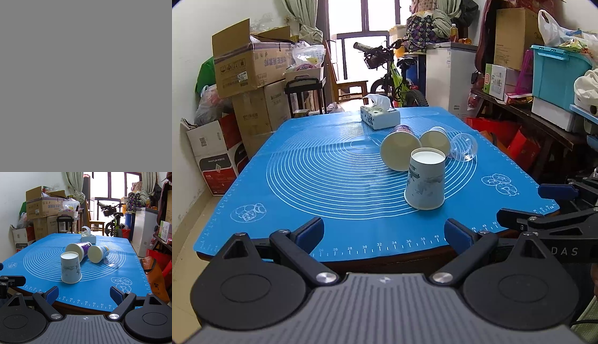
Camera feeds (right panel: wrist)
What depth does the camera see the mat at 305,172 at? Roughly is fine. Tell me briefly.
From the viewpoint of this photo, the mat at 305,172 is 40 cm away.
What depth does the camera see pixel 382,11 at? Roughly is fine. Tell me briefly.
From the viewpoint of this photo, pixel 382,11 is 241 cm away.
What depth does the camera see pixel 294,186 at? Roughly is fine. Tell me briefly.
From the viewpoint of this photo, pixel 294,186 is 36 cm away.
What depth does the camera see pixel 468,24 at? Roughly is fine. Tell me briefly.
From the viewpoint of this photo, pixel 468,24 is 153 cm away.
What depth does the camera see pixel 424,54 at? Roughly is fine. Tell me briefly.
From the viewpoint of this photo, pixel 424,54 is 184 cm away.
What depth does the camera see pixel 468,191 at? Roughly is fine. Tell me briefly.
From the viewpoint of this photo, pixel 468,191 is 33 cm away.
